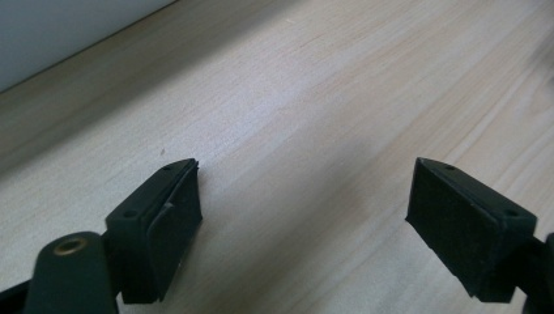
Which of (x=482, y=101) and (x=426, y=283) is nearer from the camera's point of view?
(x=426, y=283)

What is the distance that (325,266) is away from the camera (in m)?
0.108

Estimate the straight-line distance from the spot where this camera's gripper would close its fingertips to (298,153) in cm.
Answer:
0.9

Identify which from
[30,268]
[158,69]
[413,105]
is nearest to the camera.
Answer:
[30,268]

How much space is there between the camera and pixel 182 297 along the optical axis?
0.096 m

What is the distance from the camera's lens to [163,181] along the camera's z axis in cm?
7.5

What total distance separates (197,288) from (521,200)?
0.149m

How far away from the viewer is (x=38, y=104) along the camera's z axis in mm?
100

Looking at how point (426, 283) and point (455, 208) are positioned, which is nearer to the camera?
point (455, 208)

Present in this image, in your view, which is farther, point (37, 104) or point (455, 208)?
point (37, 104)

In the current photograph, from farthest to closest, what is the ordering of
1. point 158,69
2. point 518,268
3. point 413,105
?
point 413,105, point 158,69, point 518,268

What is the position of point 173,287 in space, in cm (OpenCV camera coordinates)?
(-3.6, 4.4, 9.6)

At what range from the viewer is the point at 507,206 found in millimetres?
66

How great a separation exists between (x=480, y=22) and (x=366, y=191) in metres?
0.117

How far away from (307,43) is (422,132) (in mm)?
66

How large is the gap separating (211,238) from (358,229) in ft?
0.190

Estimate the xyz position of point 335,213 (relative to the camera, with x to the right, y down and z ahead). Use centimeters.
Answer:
(2.3, 2.3, 11.3)

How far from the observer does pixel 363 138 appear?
12.3 cm

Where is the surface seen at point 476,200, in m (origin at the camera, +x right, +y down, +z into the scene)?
(0.049, 0.011, 0.069)

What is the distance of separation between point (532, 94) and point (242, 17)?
6.04 inches

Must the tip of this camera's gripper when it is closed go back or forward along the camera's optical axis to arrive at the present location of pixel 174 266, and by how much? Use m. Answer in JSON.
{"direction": "back", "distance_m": 0.041}

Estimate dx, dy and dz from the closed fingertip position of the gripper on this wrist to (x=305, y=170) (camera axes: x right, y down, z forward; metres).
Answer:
(0.002, -0.002, 0.001)

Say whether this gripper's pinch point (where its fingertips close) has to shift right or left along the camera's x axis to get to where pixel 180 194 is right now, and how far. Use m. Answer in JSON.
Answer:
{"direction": "left", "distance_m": 0.036}

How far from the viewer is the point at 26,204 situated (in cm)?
9.3

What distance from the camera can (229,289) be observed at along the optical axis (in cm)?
10.0

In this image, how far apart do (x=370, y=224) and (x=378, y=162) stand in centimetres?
2.6

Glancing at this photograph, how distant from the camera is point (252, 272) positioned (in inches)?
4.04
